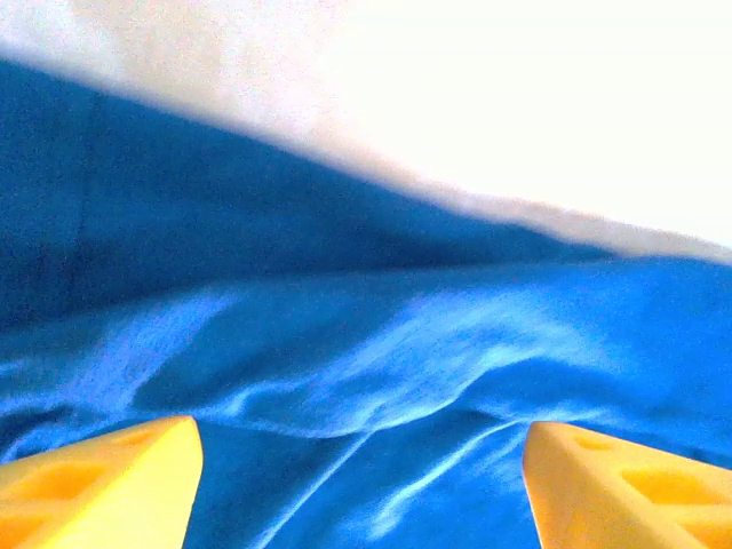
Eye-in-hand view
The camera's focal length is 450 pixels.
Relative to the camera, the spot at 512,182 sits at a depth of 6.3 in.
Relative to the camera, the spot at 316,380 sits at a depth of 4.6 in.
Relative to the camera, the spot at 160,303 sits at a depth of 4.0 in.
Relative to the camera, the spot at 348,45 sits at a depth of 4.8 in.
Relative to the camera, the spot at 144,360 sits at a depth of 4.1 in.
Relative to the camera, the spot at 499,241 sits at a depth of 6.2 in.
